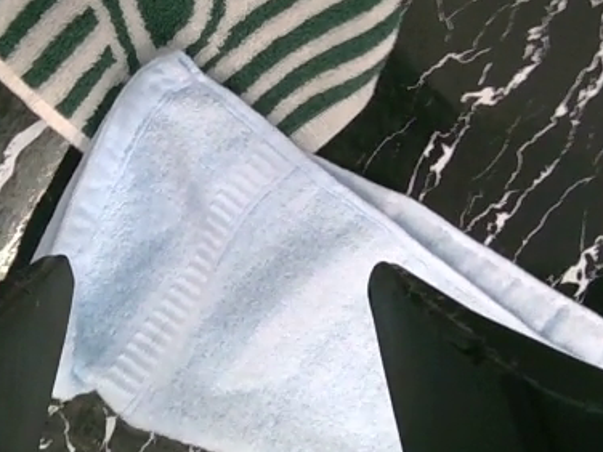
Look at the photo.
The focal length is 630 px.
The depth of point (531, 262) is 40.9 centimetres.
Measured in 3D, the distance from point (587, 422) to point (531, 262) is 36.3 centimetres.
The picture puts point (587, 422) at a depth of 6.5 centimetres.
